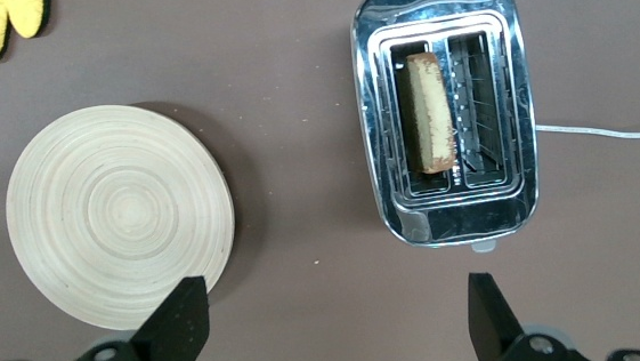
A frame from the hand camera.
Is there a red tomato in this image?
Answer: no
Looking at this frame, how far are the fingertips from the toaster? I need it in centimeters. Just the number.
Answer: 21.1
